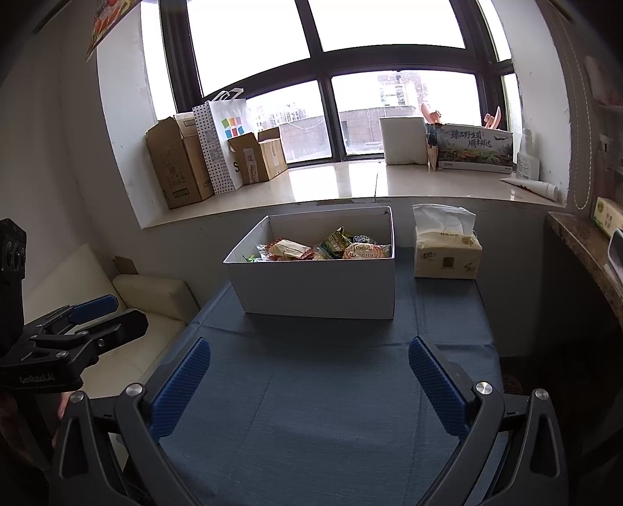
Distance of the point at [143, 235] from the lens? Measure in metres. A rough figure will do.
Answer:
Approximately 0.85 m
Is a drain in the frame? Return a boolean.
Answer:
False
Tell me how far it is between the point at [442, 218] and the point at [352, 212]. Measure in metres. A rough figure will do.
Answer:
Approximately 0.19 m
